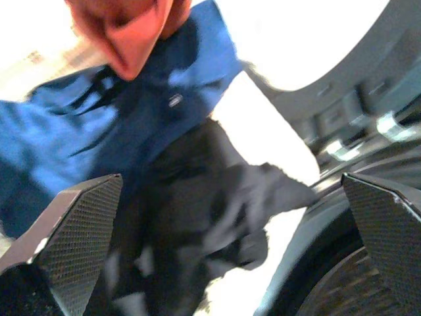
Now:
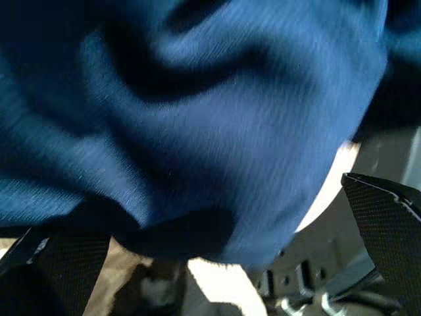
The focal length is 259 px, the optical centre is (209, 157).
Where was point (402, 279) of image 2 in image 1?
on the gripper
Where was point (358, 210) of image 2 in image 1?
on the gripper
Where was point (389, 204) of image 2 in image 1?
on the gripper
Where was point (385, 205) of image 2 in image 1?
on the gripper
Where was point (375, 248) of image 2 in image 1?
on the gripper
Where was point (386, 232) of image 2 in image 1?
on the gripper
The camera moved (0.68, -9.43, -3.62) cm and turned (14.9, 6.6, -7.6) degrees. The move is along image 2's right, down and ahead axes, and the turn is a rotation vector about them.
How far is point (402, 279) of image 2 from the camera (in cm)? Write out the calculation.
Match in image 1: it moves with the camera, so can't triangulate
Depth ≈ 7.7 cm
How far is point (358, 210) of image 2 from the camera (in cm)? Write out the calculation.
Match in image 1: it moves with the camera, so can't triangulate
Depth ≈ 9.5 cm
